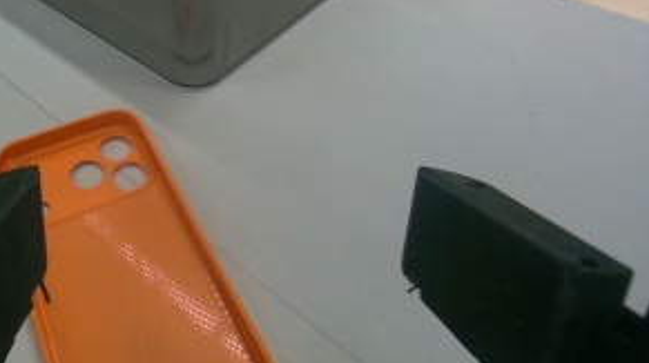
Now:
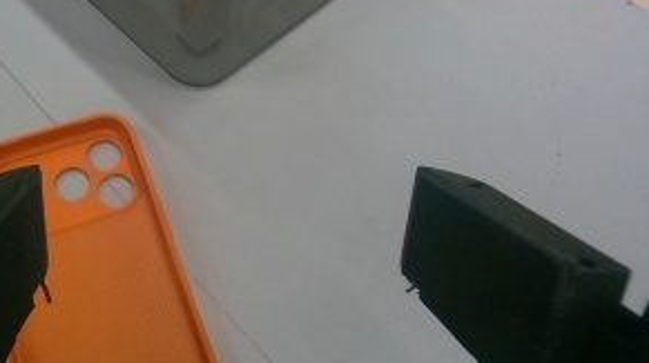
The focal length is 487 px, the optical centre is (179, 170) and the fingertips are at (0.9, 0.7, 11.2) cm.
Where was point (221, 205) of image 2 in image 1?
[231, 182]
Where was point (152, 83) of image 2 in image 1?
[151, 88]
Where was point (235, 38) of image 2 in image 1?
[224, 49]
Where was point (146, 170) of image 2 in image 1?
[159, 157]
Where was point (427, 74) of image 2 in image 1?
[401, 65]
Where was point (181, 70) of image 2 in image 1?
[178, 75]
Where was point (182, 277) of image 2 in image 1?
[203, 244]
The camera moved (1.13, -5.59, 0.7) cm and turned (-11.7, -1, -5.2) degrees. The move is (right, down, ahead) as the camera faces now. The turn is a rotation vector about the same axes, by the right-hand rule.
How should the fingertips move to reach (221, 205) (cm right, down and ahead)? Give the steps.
Match in image 1: (231, 182)
Lens distortion: small
With the camera's turn undone = (231, 182) rotated by (11.7, 1, 5.2) degrees = (244, 87)
Disparity in y = 87 - 205 = -118 px
Pixels from centre = 87 - 170 = -83 px
Depth = (focal length * move down - pixels from centre * move ahead) / disparity = (487 * (-5.59) - (-83) * 0.7) / (-118) = (-2722.33 - (-58.1)) / (-118) = -2664.23 / (-118) = 22.6 cm
Right of the camera = (x - centre x) * depth / focal length = (221 - 179) * 22.6 / 487 = 1.9 cm
Down from the camera = (y - centre y) * depth / focal length = (205 - 170) * 22.6 / 487 = 1.6 cm
Offset = (right, down, depth) - fingertips = (1.9, 1.6, 22.6) - (0.9, 0.7, 11.2) = (1.0, 0.9, 11.4) cm
Between the fingers? no
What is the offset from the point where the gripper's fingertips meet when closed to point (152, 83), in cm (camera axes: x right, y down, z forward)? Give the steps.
Match in image 1: (151, 88)
Lens distortion: small
With the camera's turn undone = (151, 88) rotated by (11.7, 1, 5.2) degrees = (171, -21)
Disparity in y = -21 - 83 = -104 px
Pixels from centre = -21 - 170 = -191 px
Depth = (focal length * move down - pixels from centre * move ahead) / disparity = (487 * (-5.59) - (-191) * 0.7) / (-104) = (-2722.33 - (-133.7)) / (-104) = -2588.63 / (-104) = 24.9 cm
Right of the camera = (x - centre x) * depth / focal length = (152 - 179) * 24.9 / 487 = -1.4 cm
Down from the camera = (y - centre y) * depth / focal length = (83 - 170) * 24.9 / 487 = -4.4 cm
Offset = (right, down, depth) - fingertips = (-1.4, -4.4, 24.9) - (0.9, 0.7, 11.2) = (-2.3, -5.1, 13.7) cm
Between the fingers? no
